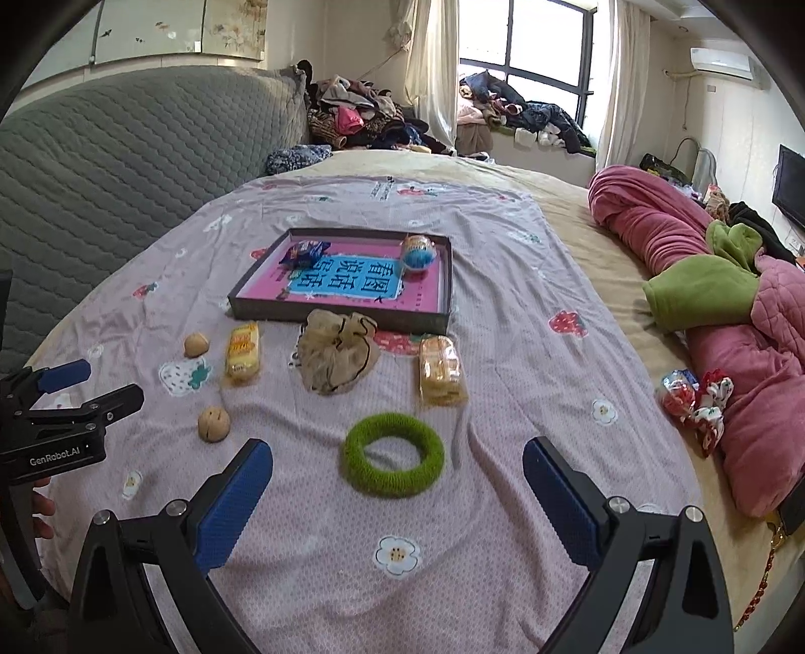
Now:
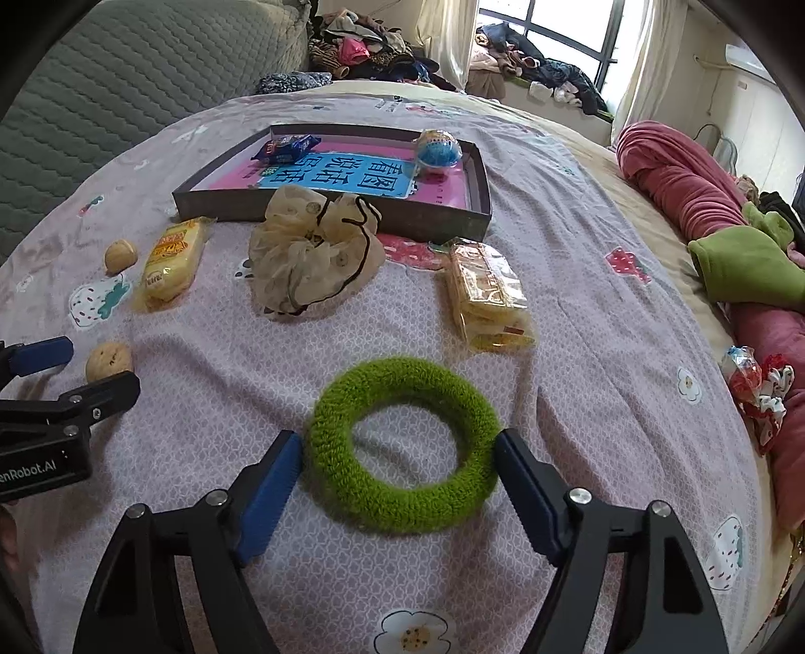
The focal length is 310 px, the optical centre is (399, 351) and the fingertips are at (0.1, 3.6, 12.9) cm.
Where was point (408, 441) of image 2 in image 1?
[393, 452]
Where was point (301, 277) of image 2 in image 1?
[333, 369]
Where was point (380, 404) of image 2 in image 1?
[378, 436]
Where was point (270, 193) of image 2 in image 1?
[302, 305]
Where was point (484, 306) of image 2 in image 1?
[434, 381]
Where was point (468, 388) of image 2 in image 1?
[425, 427]
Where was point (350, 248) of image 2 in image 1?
[359, 349]
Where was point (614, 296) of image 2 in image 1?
[544, 355]
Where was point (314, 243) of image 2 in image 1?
[337, 347]
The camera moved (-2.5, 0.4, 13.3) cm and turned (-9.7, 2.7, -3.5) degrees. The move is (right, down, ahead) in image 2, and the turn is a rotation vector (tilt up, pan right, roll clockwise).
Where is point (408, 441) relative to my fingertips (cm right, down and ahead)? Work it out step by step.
In image 1: (393, 452)
Lens distortion: too large to triangulate
Depth ≈ 12.5 cm
Right of the camera = (x − centre x) × depth / focal length = (408 − 399) × 12.5 / 310 = 0.4 cm
Down from the camera = (y − centre y) × depth / focal length = (441 − 351) × 12.5 / 310 = 3.6 cm
Offset = (right, down, depth) − fingertips = (0.4, 3.6, 12.5) − (0.1, 3.6, 12.9) = (0.3, 0.0, -0.4) cm
Is that point where the fingertips would close? yes
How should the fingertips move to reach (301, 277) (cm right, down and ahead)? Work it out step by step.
In image 1: (333, 369)
Lens distortion: too large to triangulate
Depth ≈ 14.9 cm
Right of the camera ≈ -5.0 cm
Down from the camera ≈ -3.8 cm
Offset = (right, down, depth) − fingertips = (-5.0, -3.8, 14.9) − (0.1, 3.6, 12.9) = (-5.1, -7.4, 2.0) cm
Is that point where the fingertips would close? no
